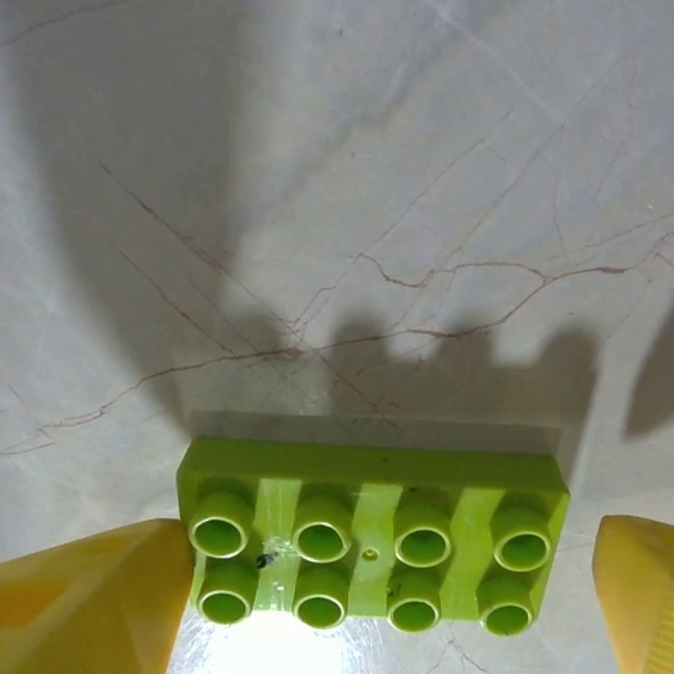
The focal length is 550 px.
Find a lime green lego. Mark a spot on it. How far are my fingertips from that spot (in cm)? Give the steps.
Where the fingertips would meet: pixel (389, 547), depth ≈ 9.3 cm
Lime green lego: pixel (372, 541), depth ≈ 9.2 cm
Ahead = object depth − fingertip depth = 9.2 − 9.3 = -0.1 cm
Right of the fingertips ≈ -0.3 cm
Down from the fingertips ≈ -0.1 cm
Distance = √(ahead² + right² + down²) = √((-0.1)² + (-0.3)² + (-0.1)²) = 0.3 cm
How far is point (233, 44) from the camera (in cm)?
6.9
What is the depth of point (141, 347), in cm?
8.7
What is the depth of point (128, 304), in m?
0.084
